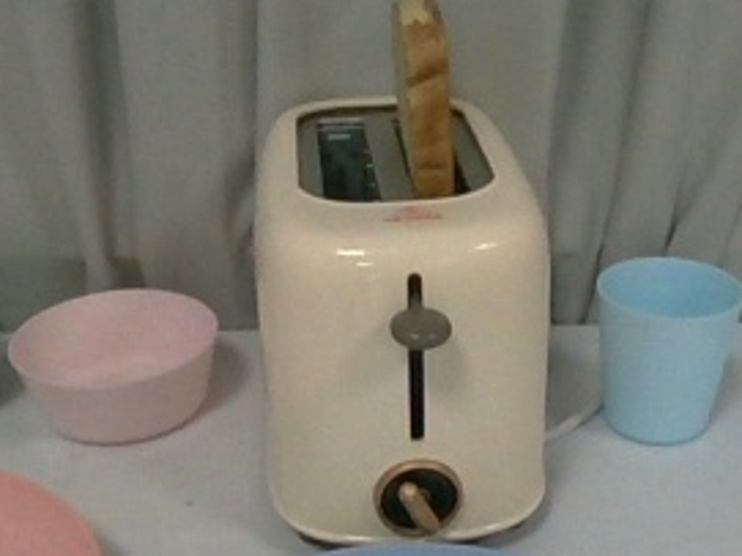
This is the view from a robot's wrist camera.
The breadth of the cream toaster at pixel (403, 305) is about 13cm.
